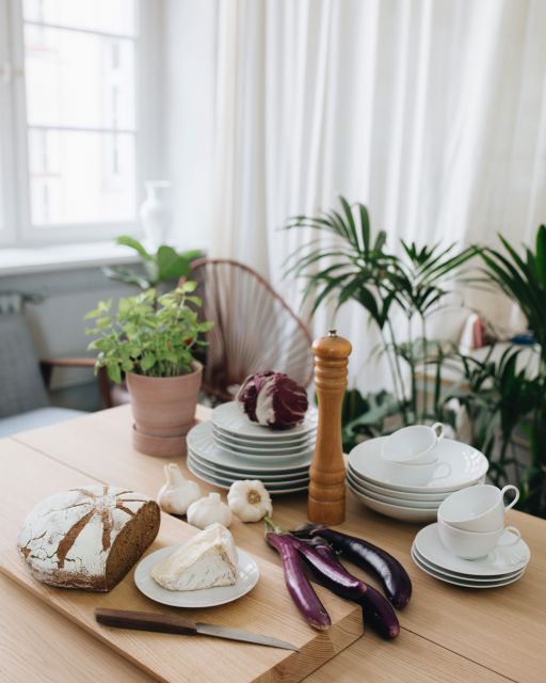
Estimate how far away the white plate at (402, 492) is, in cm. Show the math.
Endpoints: (346, 478), (443, 500)
True size: about 15.8 cm
Apparent size = sqrt((443 - 346)^2 + (500 - 478)^2) = 99 px
Focal length: about 790 px
Distance from the camera = focal length * true size / apparent size = 790 * 15.8 / 99 = 126.1 cm
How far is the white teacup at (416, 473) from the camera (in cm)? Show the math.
Endpoints: (384, 474), (450, 473)
True size: about 10.6 cm
Apparent size = sqrt((450 - 384)^2 + (474 - 473)^2) = 66 px
Distance from the camera = focal length * true size / apparent size = 790 * 10.6 / 66 = 126.9 cm
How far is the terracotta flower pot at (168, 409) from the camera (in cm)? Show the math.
Endpoints: (199, 363), (137, 450)
True size: about 21.1 cm
Apparent size = sqrt((199 - 137)^2 + (450 - 363)^2) = 107 px
Distance from the camera = focal length * true size / apparent size = 790 * 21.1 / 107 = 155.8 cm
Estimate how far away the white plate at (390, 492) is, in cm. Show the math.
Endpoints: (347, 482), (439, 504)
True size: about 15.1 cm
Apparent size = sqrt((439 - 347)^2 + (504 - 482)^2) = 95 px
Distance from the camera = focal length * true size / apparent size = 790 * 15.1 / 95 = 125.6 cm
